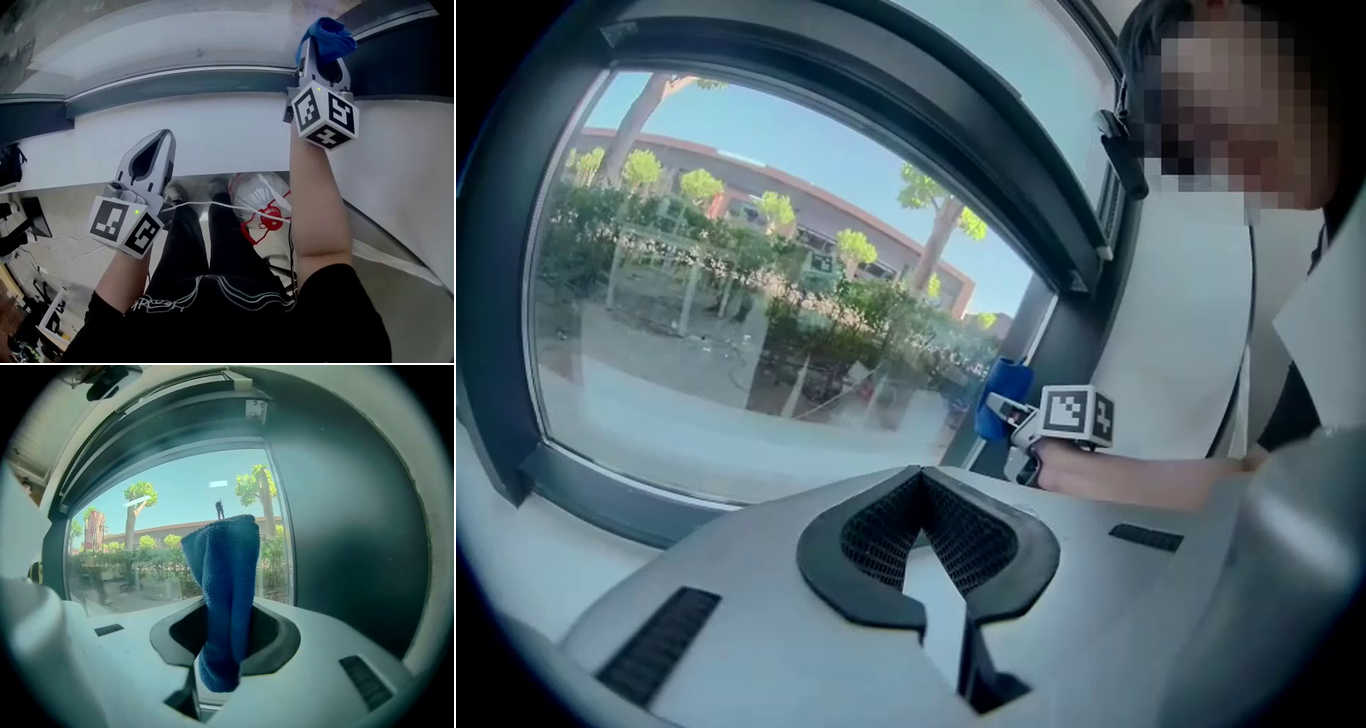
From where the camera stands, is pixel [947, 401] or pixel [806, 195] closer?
pixel [806, 195]

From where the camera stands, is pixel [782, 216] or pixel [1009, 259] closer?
pixel [782, 216]

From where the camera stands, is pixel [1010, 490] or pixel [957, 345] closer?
pixel [1010, 490]

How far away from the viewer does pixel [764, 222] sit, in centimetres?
19.8 centimeters

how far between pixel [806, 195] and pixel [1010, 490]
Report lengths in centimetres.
33.2 centimeters

